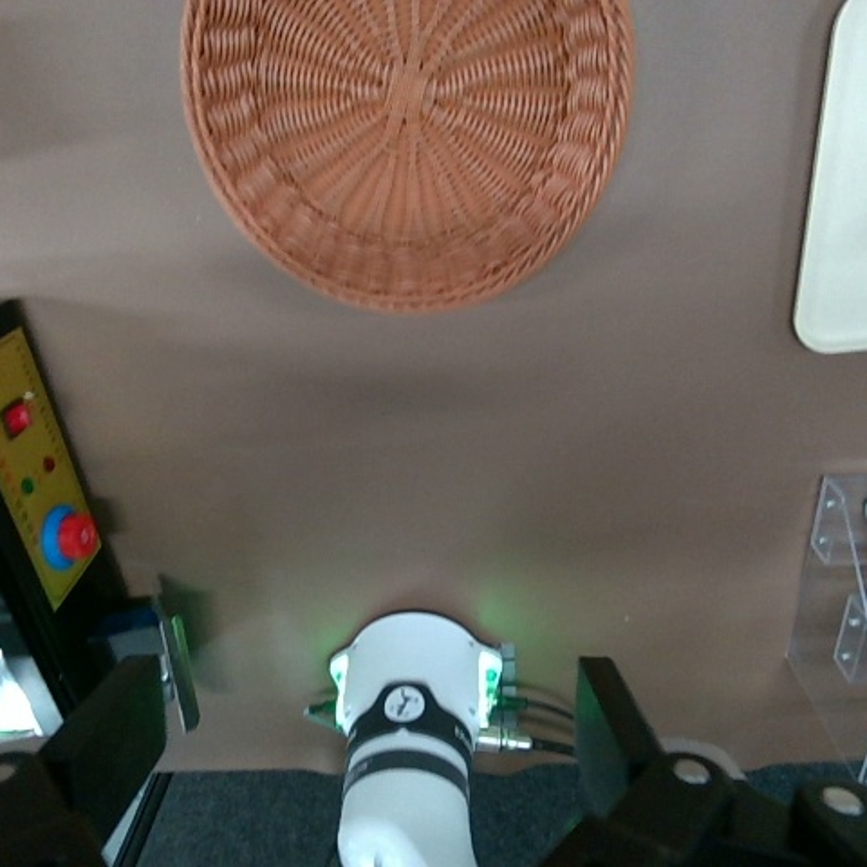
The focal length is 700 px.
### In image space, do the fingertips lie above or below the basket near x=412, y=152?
Below

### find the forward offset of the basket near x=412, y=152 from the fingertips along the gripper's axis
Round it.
Around 39 centimetres

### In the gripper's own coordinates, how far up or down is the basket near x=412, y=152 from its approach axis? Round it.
20 centimetres up

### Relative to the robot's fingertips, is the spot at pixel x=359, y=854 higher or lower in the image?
Lower

